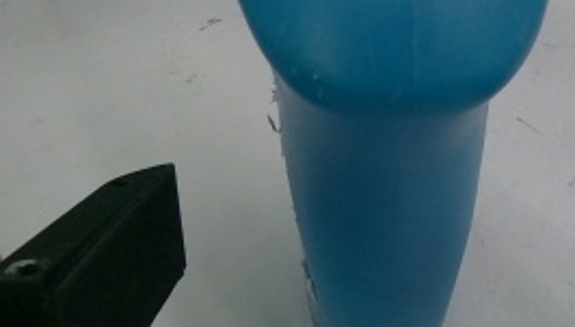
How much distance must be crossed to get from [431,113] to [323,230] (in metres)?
0.042

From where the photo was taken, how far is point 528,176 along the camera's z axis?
0.215 m

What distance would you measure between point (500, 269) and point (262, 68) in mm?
179

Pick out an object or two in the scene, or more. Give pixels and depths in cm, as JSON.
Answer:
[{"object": "bottle", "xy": [390, 113], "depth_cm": 6.1}]

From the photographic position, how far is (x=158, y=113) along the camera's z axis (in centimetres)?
27.8

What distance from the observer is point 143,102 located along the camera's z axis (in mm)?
285

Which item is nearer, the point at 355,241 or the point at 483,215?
the point at 355,241

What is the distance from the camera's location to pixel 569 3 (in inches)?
11.61

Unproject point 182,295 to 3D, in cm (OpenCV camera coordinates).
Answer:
(-4.3, 5.5, 20.5)

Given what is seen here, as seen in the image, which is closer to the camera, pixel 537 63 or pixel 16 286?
pixel 16 286

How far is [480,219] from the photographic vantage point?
204 mm

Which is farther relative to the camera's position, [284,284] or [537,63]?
[537,63]

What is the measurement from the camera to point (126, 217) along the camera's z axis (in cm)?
8.1

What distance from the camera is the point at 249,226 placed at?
0.221m

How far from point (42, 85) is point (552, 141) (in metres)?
0.298

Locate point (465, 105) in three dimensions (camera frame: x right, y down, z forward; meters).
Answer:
(0.024, -0.008, 0.061)

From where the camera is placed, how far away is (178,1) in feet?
1.150

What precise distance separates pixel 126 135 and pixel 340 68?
0.758 ft
